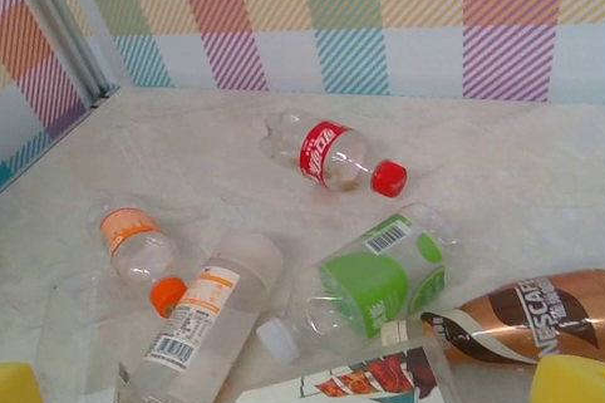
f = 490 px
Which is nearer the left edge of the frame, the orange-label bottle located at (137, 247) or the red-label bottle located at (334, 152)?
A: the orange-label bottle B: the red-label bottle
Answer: A: the orange-label bottle
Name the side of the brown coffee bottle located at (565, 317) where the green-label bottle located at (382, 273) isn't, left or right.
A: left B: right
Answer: B: right
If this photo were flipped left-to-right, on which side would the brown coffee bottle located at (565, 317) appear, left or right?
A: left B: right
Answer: A: left
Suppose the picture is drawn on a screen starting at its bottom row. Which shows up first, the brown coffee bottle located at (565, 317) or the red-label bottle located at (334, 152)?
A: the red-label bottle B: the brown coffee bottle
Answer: B: the brown coffee bottle
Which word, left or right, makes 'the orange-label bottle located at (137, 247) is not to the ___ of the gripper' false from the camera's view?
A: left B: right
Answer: A: left
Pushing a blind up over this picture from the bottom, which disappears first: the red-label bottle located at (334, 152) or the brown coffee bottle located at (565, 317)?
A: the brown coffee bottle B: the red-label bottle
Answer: A: the brown coffee bottle
